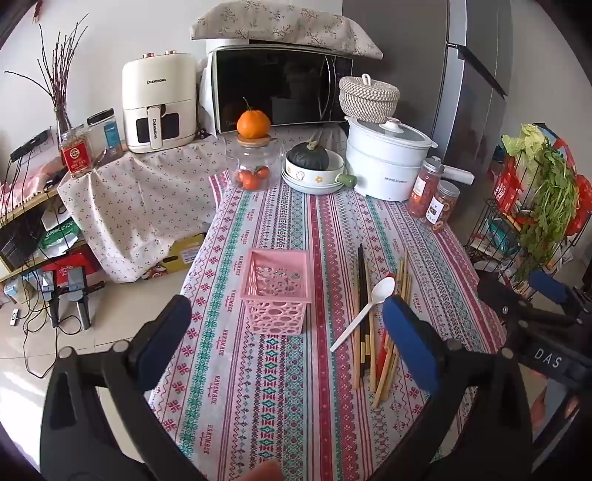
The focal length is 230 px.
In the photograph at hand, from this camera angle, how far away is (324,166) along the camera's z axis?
20.85 inches

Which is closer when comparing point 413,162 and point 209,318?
point 209,318

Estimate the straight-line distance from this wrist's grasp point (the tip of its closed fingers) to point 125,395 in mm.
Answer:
102

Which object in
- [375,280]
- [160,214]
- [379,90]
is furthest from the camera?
[160,214]

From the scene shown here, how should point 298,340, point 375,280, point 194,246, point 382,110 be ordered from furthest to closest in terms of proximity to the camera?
point 194,246 > point 382,110 > point 375,280 > point 298,340

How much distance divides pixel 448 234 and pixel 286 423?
0.535 m

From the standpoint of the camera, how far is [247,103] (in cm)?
54.3

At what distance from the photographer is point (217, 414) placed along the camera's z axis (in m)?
0.199

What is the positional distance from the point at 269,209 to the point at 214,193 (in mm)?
251

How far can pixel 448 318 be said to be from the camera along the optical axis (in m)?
0.297

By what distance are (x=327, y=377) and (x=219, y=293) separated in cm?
20.4

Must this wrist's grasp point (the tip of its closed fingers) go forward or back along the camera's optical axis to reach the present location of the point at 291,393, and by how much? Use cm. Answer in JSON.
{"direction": "forward", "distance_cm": 9.9}

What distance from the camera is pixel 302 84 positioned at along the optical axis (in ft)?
1.895

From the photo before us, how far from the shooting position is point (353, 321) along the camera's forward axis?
301 mm

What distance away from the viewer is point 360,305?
32.7cm

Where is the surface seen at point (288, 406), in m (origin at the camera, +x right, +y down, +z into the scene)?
(0.003, 0.208, 0.215)

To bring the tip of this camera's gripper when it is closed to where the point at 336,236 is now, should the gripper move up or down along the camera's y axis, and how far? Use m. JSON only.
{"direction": "up", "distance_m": 0.028}

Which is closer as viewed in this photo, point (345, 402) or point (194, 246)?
point (345, 402)

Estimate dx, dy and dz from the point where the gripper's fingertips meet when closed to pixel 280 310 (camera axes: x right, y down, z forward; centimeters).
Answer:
(-0.6, 5.4, 11.9)

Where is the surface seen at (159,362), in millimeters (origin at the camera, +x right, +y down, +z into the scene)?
(-49, 51, 68)

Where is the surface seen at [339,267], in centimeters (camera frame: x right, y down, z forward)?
(9.4, 6.1, 39.2)

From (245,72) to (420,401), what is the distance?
758 mm

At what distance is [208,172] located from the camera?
0.661 m

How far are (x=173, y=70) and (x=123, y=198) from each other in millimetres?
398

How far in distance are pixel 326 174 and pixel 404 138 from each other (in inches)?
8.61

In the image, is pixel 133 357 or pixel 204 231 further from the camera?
pixel 204 231

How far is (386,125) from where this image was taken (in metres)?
0.499
